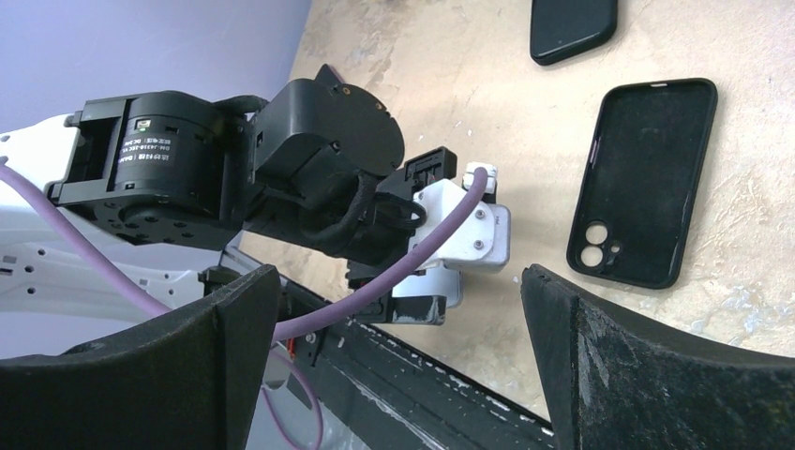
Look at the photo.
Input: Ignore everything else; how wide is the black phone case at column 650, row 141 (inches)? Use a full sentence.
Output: In reality, the black phone case at column 650, row 141 is 3.1 inches wide.
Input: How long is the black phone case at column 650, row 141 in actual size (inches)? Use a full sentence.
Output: In real life, the black phone case at column 650, row 141 is about 6.0 inches long.
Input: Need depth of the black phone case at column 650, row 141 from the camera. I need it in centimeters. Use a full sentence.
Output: Measured from the camera, the black phone case at column 650, row 141 is 29.8 centimeters away.
